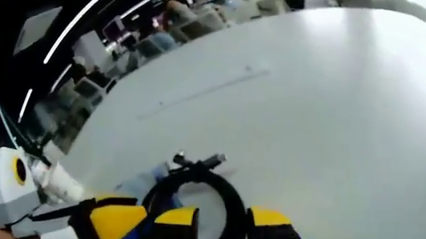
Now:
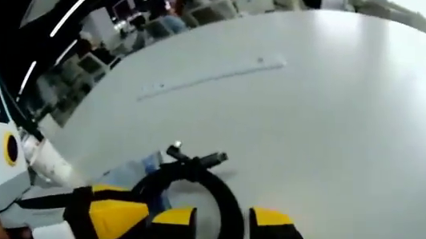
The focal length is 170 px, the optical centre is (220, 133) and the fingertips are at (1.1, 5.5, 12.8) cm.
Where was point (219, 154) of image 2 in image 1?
[219, 155]
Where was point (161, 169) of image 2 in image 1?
[169, 175]
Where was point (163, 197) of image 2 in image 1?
[174, 199]
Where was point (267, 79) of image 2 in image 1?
[259, 84]
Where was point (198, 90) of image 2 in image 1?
[195, 103]
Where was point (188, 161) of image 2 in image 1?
[192, 165]
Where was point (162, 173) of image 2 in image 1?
[170, 179]
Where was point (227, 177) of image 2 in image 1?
[229, 176]
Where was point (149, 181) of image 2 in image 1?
[159, 187]
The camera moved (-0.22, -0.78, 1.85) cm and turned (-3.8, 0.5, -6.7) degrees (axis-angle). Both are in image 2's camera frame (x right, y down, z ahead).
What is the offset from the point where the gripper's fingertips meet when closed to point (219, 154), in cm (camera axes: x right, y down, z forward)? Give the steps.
Match in image 1: (219, 155)
Lens distortion: small
Corrected for the turn = (219, 155) rotated by (3.8, -0.5, 6.7) degrees = (216, 143)
Disparity in y = 143 − 154 = -11 px
Pixels from centre = 143 − 133 = 10 px
Depth = (focal length × move down − pixels from centre × move ahead) / disparity = (170 × (-0.78) − 10 × 1.85) / (-11) = (-132.6 − 18.5) / (-11) = -151.1 / (-11) = 13.7 cm
Right of the camera = (x − centre x) × depth / focal length = (219 − 220) × 13.7 / 170 = -0.1 cm
Down from the camera = (y − centre y) × depth / focal length = (154 − 133) × 13.7 / 170 = 1.7 cm
From the fingertips = (right, down, depth) − fingertips = (-0.1, 1.7, 13.7) − (1.1, 5.5, 12.8) = (-1.2, -3.8, 0.9) cm
Would the fingertips close on that exact spot? no
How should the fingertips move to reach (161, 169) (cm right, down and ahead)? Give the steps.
Match in image 1: (169, 175)
Lens distortion: small
Corrected for the turn = (169, 175) rotated by (3.8, -0.5, 6.7) degrees = (164, 157)
Disparity in y = 157 − 169 = -12 px
Pixels from centre = 157 − 133 = 24 px
Depth = (focal length × move down − pixels from centre × move ahead) / disparity = (170 × (-0.78) − 24 × 1.85) / (-12) = (-132.6 − 44.4) / (-12) = -177 / (-12) = 14.8 cm
Right of the camera ≈ -5.5 cm
Down from the camera ≈ 3.3 cm
From the fingertips = (right, down, depth) − fingertips = (-5.5, 3.3, 14.8) − (1.1, 5.5, 12.8) = (-6.6, -2.2, 2.0) cm
Would the fingertips close on that exact spot? no
